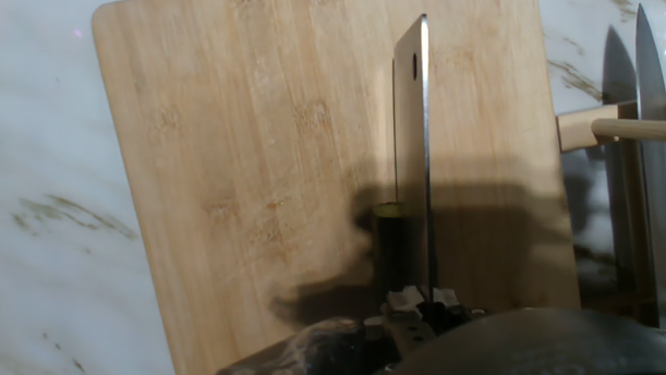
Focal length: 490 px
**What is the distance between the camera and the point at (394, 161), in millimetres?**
~271 millimetres.

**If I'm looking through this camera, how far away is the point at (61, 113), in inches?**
~11.4 inches.

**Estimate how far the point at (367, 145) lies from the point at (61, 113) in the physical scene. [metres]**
~0.179 metres.

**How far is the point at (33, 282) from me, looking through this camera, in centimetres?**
~30.2 centimetres.

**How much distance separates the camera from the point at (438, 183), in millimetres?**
~271 millimetres.

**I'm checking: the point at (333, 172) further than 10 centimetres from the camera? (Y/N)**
Y.

